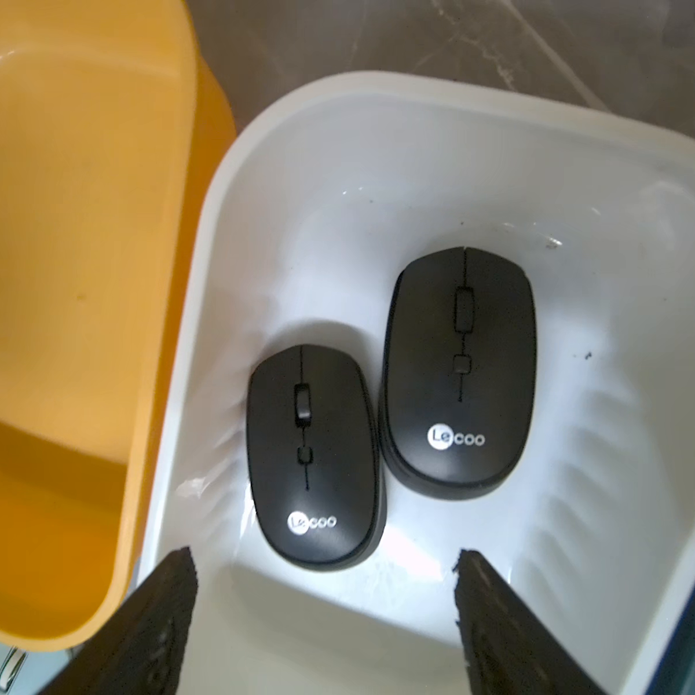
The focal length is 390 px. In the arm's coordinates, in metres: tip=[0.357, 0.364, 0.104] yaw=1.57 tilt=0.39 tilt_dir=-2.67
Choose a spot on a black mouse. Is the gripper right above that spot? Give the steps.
Black mouse: pixel (460, 334)
Spot straight below the gripper: (341, 464)
Gap right in the picture ≈ 0.042 m
Gap up in the picture ≈ 0.050 m
Picture right, in the arm's axes = (cos(yaw), sin(yaw)) = (cos(1.57), sin(1.57)) = (0.001, 1.000)
Picture up, in the arm's axes = (-sin(yaw), cos(yaw)) = (-1.000, 0.001)
Move = gap right * picture right + gap up * picture up = 0.042 * (0.001, 1.000) + 0.050 * (-1.000, 0.001) = (-0.050, 0.042) m
Target = tip + move = (0.357, 0.364) + (-0.050, 0.042) = (0.307, 0.406) m
Length of the move = sqrt((-0.050)^2 + 0.042^2) = 0.065 m
Lined up (within 0.02 m)? 0.065 >= 0.02, so no
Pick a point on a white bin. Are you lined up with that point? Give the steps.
White bin: pixel (379, 169)
Spot straight below the gripper: (341, 464)
Gap right in the picture ≈ 0.012 m
Gap up in the picture ≈ 0.106 m
Picture right, in the arm's axes = (cos(yaw), sin(yaw)) = (cos(1.57), sin(1.57)) = (0.001, 1.000)
Picture up, in the arm's axes = (-sin(yaw), cos(yaw)) = (-1.000, 0.001)
Move = gap right * picture right + gap up * picture up = 0.012 * (0.001, 1.000) + 0.106 * (-1.000, 0.001) = (-0.106, 0.012) m
Target = tip + move = (0.357, 0.364) + (-0.106, 0.012) = (0.251, 0.376) m
Length of the move = sqrt((-0.106)^2 + 0.012^2) = 0.107 m
Lined up (within 0.02 m)? 0.107 >= 0.02, so no
